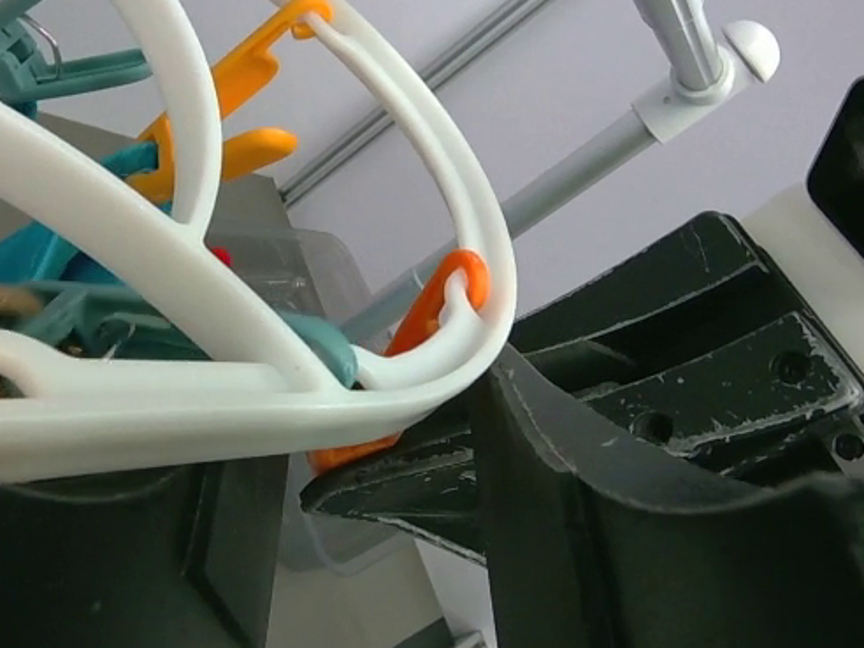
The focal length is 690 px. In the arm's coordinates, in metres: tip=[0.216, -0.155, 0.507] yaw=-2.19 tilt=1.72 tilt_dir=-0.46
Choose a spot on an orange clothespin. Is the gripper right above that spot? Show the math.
Orange clothespin: at (420, 324)
Where the gripper would land: (380, 342)
Offset right in the image ≈ -0.009 m (as if seen from straight overhead; perspective puts the point's pixel right of the landing spot)
Offset up in the image ≈ -0.015 m (as if seen from straight overhead; perspective puts the point's pixel above the landing spot)
Image right, in the arm's axes = (cos(yaw), sin(yaw)) = (cos(-2.19), sin(-2.19)) = (-0.580, -0.814)
Image up, in the arm's axes = (-sin(yaw), cos(yaw)) = (0.814, -0.580)
Move = offset right * image right + offset up * image up = -0.009 * (-0.580, -0.814) + (-0.015) * (0.814, -0.580) = (-0.007, 0.016) m
Goal = tip + move = (0.216, -0.155) + (-0.007, 0.016) = (0.209, -0.139) m
Length of the move = sqrt((-0.007)^2 + 0.016^2) = 0.017 m
Lined up (within 0.02 m)? 0.017 < 0.02, so yes
